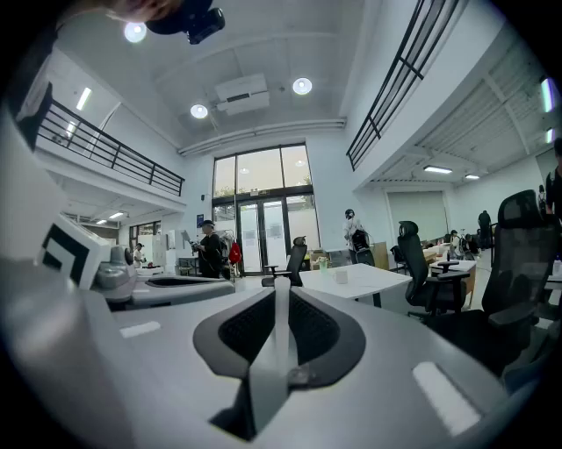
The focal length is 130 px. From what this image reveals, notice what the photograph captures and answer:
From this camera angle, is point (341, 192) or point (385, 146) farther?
point (341, 192)

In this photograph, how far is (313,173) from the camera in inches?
153.94

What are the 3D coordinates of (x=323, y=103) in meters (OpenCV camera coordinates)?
(1.402, -4.075, 3.527)

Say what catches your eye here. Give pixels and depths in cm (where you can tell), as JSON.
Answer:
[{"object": "thin white straw", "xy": [281, 325]}, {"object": "cup", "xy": [340, 276], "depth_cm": 86.6}]

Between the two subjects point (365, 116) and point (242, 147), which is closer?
point (365, 116)

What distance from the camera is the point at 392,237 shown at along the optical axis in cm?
332.7

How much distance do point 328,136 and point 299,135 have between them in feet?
3.311

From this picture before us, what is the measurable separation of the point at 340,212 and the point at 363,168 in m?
1.355

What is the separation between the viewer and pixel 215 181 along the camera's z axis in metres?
4.506

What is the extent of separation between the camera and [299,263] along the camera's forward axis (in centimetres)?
190.6

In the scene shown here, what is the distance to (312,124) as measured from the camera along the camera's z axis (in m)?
3.735

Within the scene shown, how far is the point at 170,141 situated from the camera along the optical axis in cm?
358.5

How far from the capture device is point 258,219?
13.710ft

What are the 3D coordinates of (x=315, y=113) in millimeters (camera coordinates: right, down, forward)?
(1168, -3860, 3829)

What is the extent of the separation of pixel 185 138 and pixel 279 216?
5.040m

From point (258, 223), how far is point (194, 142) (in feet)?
14.067

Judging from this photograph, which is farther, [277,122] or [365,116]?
[277,122]

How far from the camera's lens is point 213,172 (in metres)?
4.521
